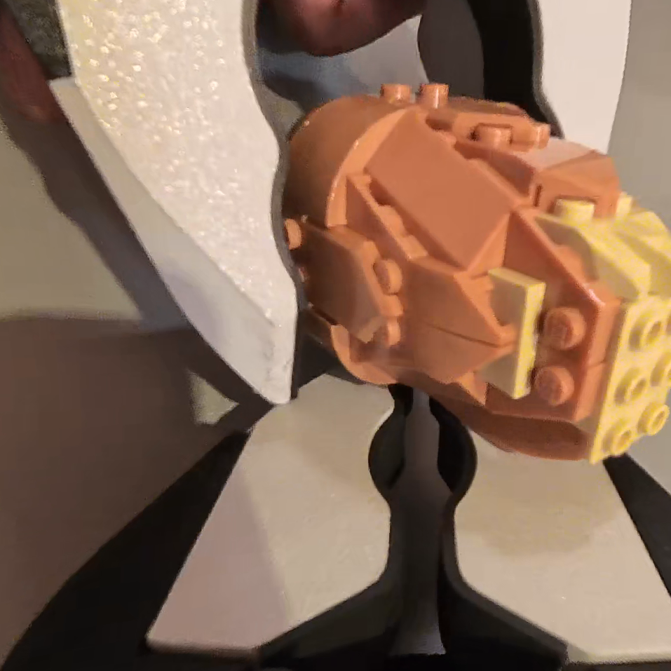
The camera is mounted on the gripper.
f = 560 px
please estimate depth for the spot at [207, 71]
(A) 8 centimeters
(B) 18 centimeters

A

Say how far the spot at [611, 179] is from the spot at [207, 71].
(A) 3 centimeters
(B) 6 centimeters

B

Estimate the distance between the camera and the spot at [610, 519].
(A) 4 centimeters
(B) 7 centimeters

B

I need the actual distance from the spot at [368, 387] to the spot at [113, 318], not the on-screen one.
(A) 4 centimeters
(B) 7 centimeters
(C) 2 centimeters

B

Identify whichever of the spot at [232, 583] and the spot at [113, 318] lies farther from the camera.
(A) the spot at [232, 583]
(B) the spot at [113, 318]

B

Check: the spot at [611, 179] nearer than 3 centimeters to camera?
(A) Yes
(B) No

B

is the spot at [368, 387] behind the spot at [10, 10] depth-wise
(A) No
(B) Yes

B

